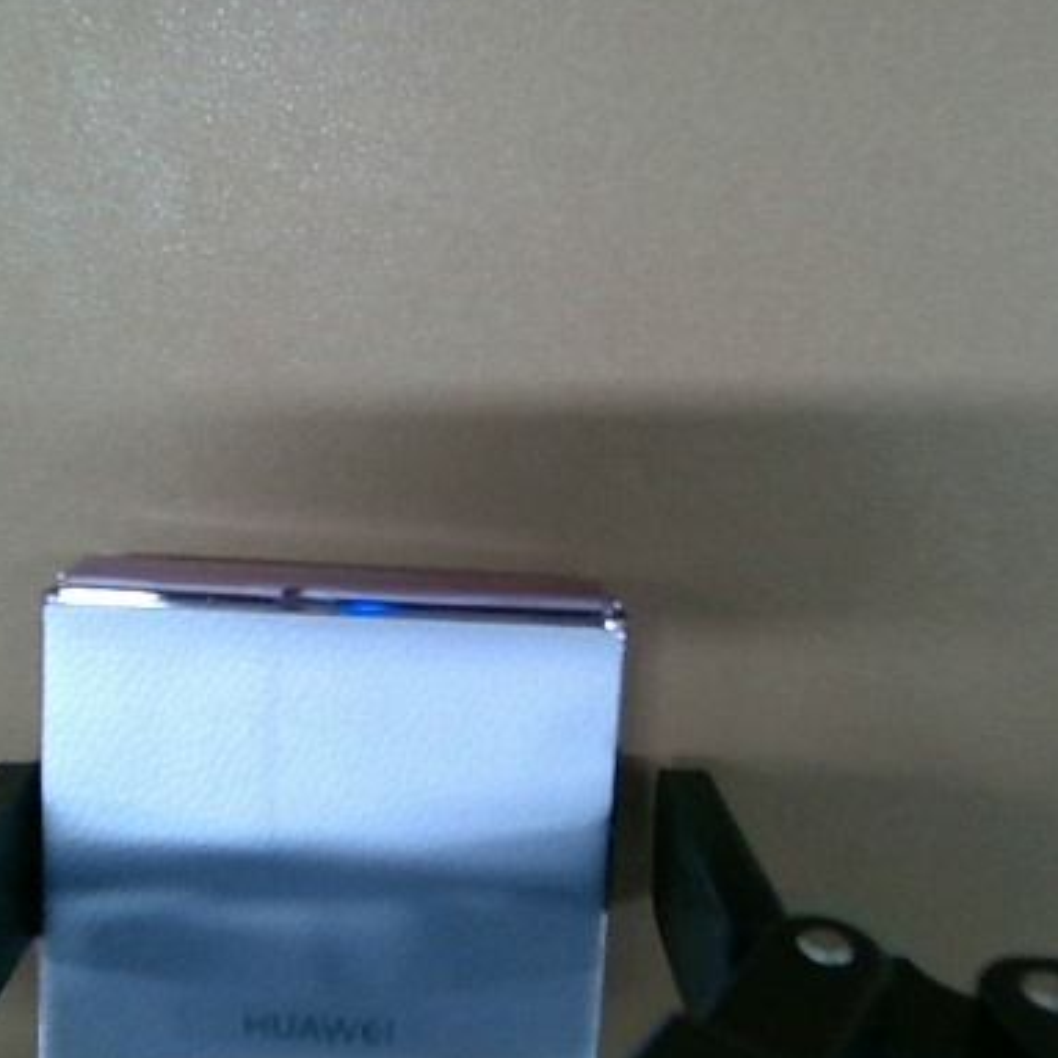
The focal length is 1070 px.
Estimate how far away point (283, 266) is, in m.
0.145
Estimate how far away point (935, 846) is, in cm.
14.9
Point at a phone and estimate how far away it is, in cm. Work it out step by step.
Position in the image: (327, 780)
Edge pixels: (41, 811), (610, 816)
Apparent size = √((610 - 41)² + (816 - 811)²) = 569 px
Actual size ≈ 7.2 cm
Depth = focal length × actual size / apparent size = 1070 × 7.2 / 569 = 13.5 cm
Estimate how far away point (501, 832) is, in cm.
13.4
